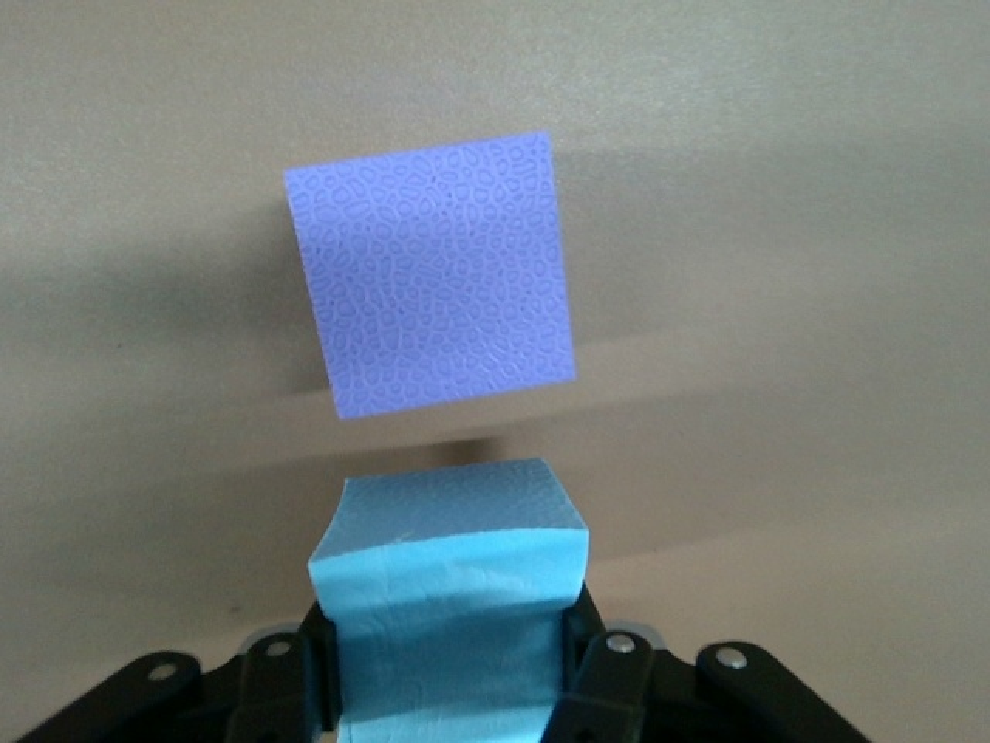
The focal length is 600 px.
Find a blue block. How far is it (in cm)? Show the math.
Location: (444, 571)
Opposite edges: (319, 601), (573, 601)
Size in pixels = 573 - 319 = 254 px
Physical size: about 5.5 cm
Depth = focal length * physical size / size in pixels = 600 * 5.5 / 254 = 13.0 cm
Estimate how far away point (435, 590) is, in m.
0.130
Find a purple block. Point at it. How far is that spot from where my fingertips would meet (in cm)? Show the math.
Where the fingertips would meet: pixel (459, 592), depth: about 16.4 cm
Purple block: pixel (430, 246), depth: about 12.7 cm
Ahead = object depth - fingertip depth = 12.7 - 16.4 = -3.7 cm
Right of the fingertips: about -0.4 cm
Down from the fingertips: about -8.7 cm
Distance = sqrt(ahead^2 + right^2 + down^2) = sqrt((-3.7)^2 + (-0.4)^2 + (-8.7)^2) = 9.5 cm
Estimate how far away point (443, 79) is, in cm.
17.8
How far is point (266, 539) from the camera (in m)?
0.214
